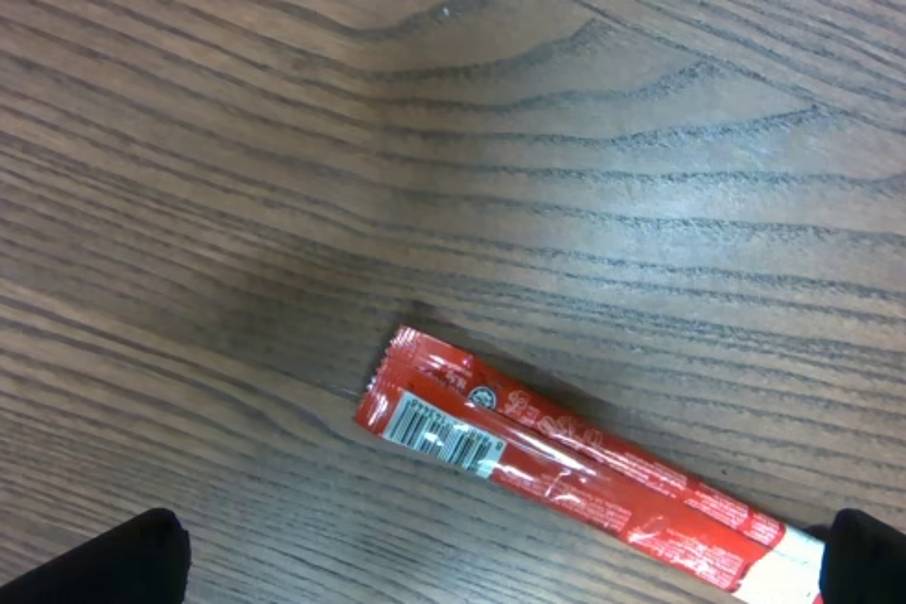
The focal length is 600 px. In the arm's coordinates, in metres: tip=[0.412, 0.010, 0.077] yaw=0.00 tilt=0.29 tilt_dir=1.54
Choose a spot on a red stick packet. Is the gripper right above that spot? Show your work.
Red stick packet: at (413, 411)
Going straight down, the gripper lands at: (490, 410)
Error right in the picture ≈ -0.022 m
Error up in the picture ≈ -0.001 m
Picture right, in the arm's axes = (cos(yaw), sin(yaw)) = (cos(0.00), sin(0.00)) = (1.000, 0.000)
Picture up, in the arm's axes = (-sin(yaw), cos(yaw)) = (0.000, 1.000)
Move = error right · picture right + error up · picture up = -0.022 · (1.000, 0.000) + (-0.001) · (0.000, 1.000) = (-0.022, -0.001) m
Target = tip + move = (0.412, 0.010) + (-0.022, -0.001) = (0.390, 0.009) m
Length of the move = √((-0.022)² + (-0.001)²) = 0.022 m
Lined up (within 0.02 m)? 0.022 ≥ 0.02, so no
